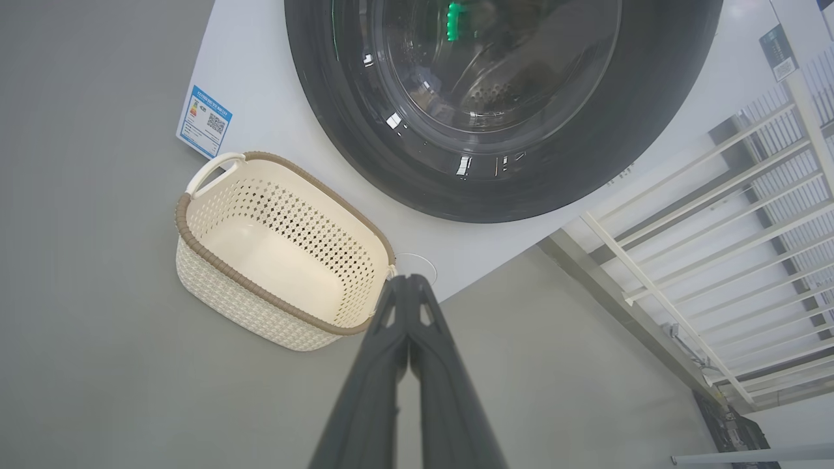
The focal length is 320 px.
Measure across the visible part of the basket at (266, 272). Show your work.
Actual size ≈ 23.8 cm
Opposite edges: (234, 321), (324, 186)
Size in pixels = sqrt((324 - 234)^2 + (321 - 186)^2) = 162 px
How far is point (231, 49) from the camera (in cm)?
42.1
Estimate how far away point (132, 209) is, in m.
0.438
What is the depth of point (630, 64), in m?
0.349
